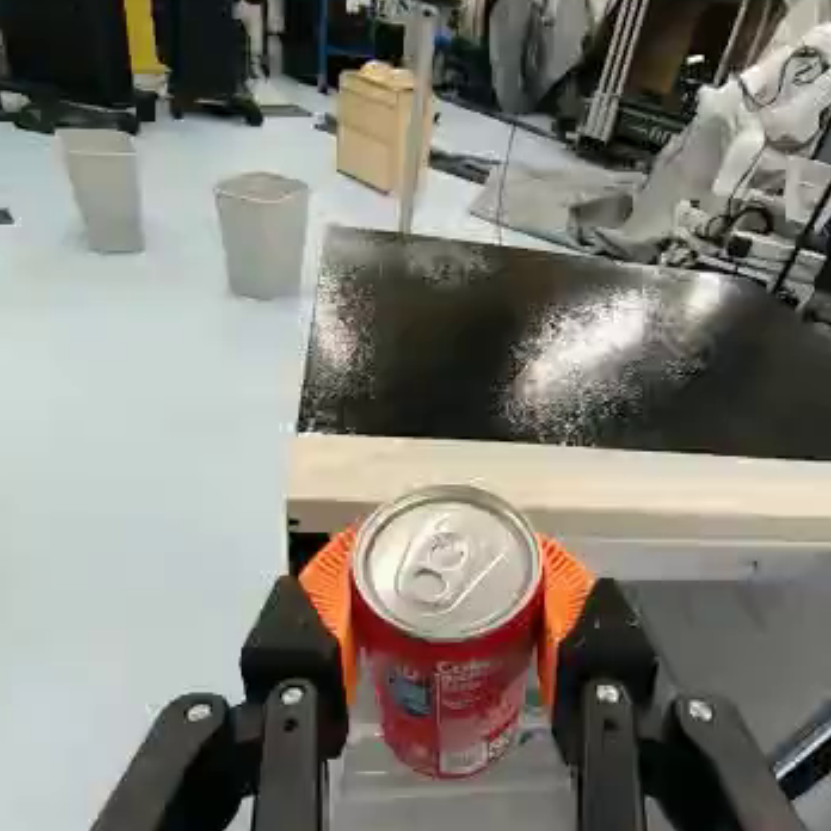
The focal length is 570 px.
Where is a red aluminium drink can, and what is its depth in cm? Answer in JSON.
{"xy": [445, 557], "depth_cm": 17.1}
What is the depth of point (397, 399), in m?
0.346
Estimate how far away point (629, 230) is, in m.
3.276
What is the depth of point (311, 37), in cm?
596.9
